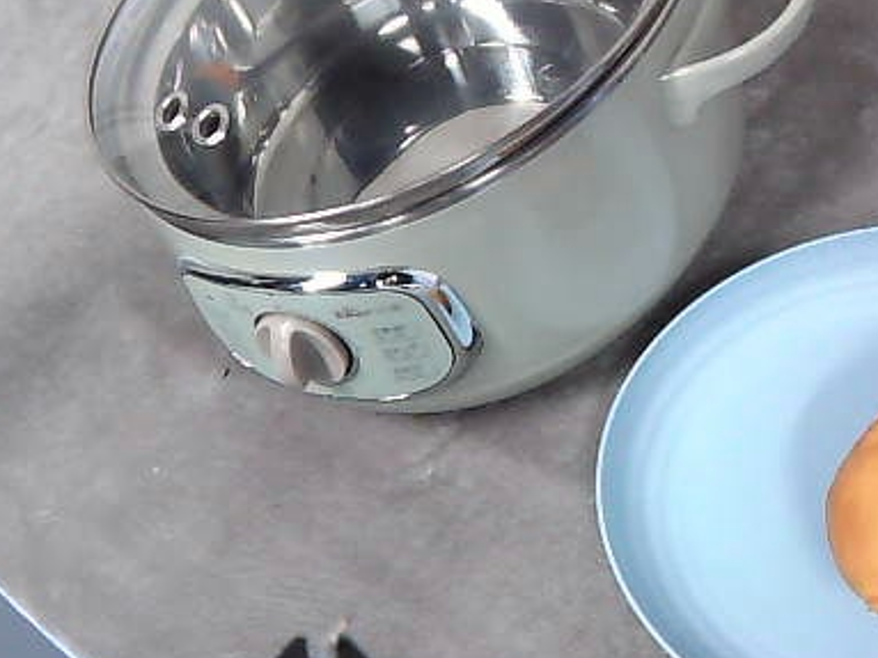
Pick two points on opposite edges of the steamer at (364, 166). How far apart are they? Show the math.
True span ≈ 24.5 cm
Edge pixels: (104, 166), (734, 166)
Span in the image = 734 - 104 = 630 px
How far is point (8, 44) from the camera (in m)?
0.76
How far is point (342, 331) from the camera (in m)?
0.38
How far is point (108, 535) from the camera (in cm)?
50.1
